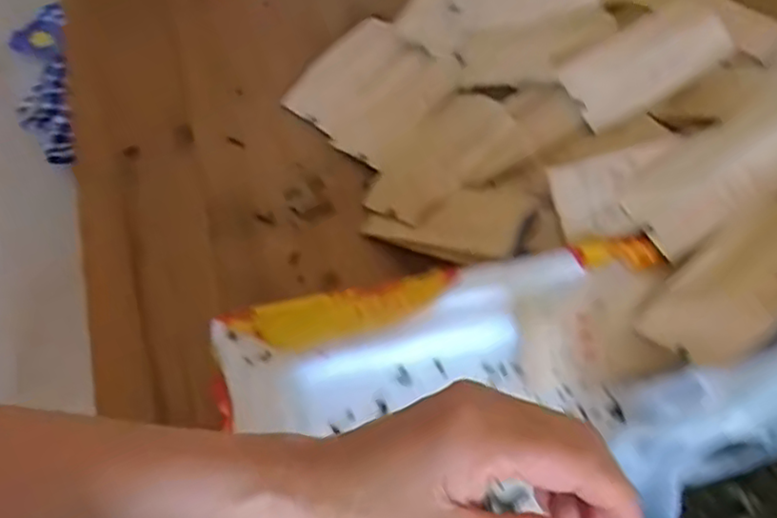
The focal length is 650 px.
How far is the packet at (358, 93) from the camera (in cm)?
48.9
